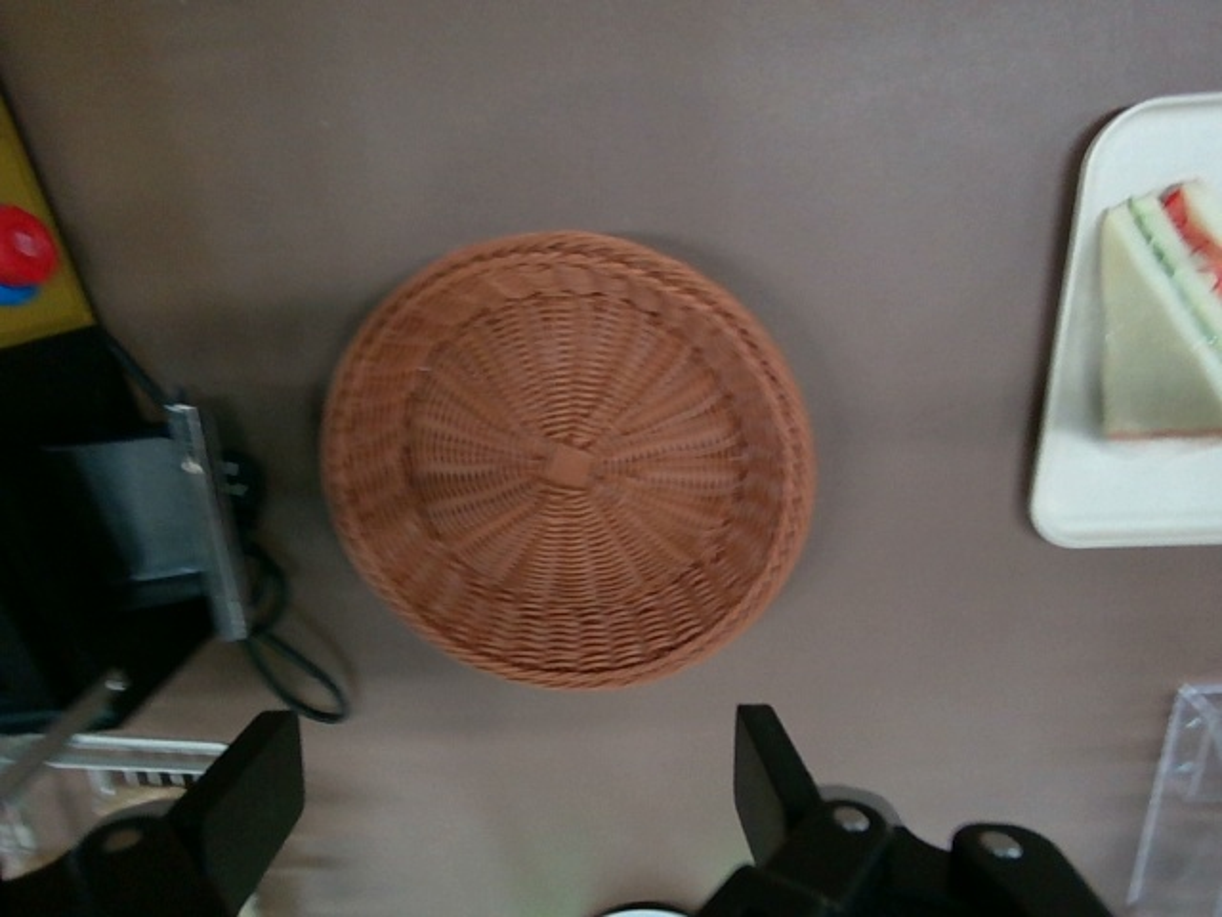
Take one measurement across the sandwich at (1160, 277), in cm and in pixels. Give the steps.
True size: about 13.6 cm
Edges: (1160, 191), (1160, 438)
Size in the image = 438 - 191 = 247 px
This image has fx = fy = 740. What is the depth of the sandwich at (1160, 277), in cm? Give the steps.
Distance from the camera = focal length * true size / size in the image = 740 * 13.6 / 247 = 40.7 cm
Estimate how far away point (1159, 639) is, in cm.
51.7
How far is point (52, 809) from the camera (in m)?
0.66
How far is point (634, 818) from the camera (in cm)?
61.4
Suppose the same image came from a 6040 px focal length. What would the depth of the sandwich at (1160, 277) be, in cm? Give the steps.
Distance from the camera = focal length * true size / size in the image = 6040 * 13.6 / 247 = 332.6 cm
